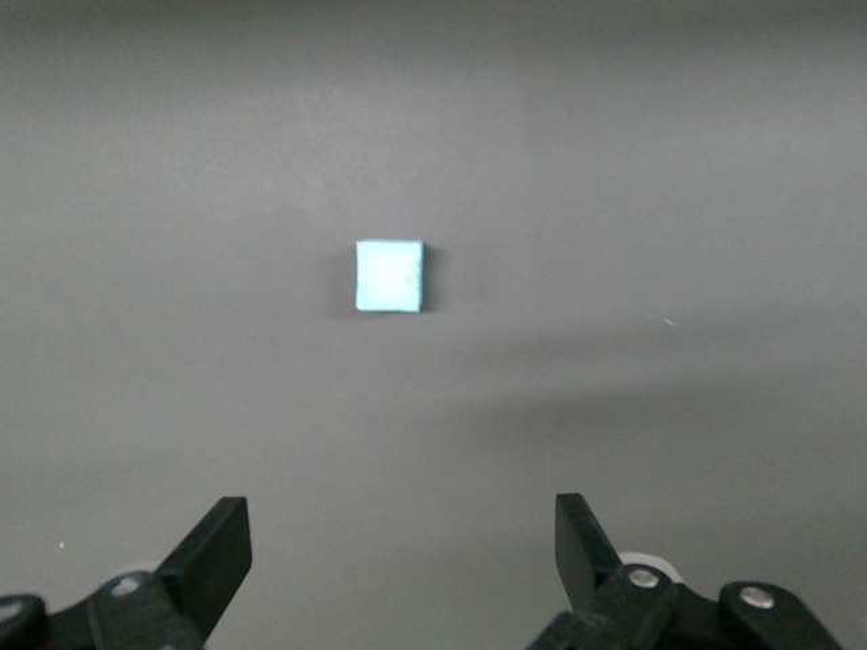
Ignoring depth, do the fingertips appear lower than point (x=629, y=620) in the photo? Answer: No.
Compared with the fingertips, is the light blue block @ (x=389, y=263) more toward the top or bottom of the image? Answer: The light blue block @ (x=389, y=263) is nearer the top of the image than the fingertips.
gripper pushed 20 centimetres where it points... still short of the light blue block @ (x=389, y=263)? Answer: Yes
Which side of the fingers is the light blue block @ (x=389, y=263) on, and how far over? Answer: 4 centimetres left or so.
